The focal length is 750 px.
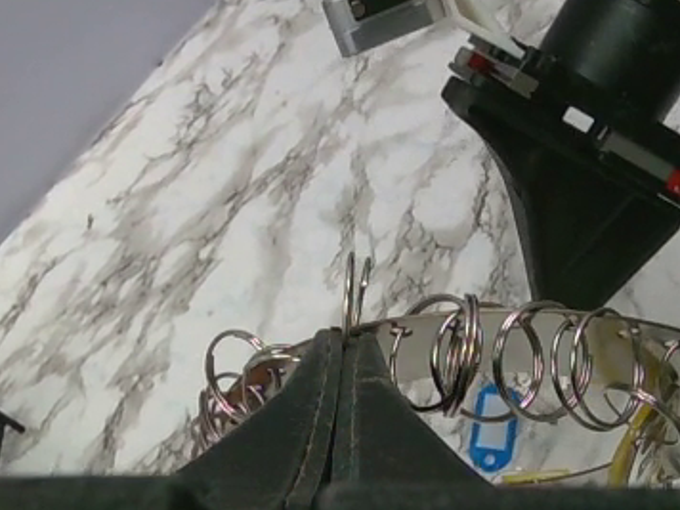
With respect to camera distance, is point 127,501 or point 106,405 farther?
point 106,405

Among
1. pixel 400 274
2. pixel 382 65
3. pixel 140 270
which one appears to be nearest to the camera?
pixel 400 274

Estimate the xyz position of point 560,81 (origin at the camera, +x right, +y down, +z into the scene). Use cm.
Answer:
(7.6, -6.0, 25.4)

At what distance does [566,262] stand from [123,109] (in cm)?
53.7

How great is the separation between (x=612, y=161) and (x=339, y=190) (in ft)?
0.994

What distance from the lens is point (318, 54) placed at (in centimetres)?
67.0

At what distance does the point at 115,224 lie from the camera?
0.618m

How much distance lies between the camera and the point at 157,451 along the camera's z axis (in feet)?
1.520

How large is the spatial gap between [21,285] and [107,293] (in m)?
0.092

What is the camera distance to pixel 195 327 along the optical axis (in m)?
0.516

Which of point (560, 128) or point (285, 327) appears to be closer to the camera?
point (560, 128)

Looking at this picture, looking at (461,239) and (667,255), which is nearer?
(667,255)

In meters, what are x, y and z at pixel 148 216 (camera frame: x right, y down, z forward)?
(-0.154, -0.031, 0.611)

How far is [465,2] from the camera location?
0.262 metres

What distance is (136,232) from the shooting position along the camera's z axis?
603 millimetres

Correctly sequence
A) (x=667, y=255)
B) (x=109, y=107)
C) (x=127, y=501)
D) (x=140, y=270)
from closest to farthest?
1. (x=127, y=501)
2. (x=667, y=255)
3. (x=140, y=270)
4. (x=109, y=107)

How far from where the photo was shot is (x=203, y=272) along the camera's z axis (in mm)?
548

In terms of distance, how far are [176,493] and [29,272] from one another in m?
0.629

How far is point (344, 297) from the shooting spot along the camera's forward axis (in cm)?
47.4

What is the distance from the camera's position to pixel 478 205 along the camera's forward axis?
0.494 metres

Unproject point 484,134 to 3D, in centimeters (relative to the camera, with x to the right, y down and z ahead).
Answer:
(5.3, -4.4, 27.4)

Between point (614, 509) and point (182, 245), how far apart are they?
557 mm

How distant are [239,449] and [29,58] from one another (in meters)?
0.648
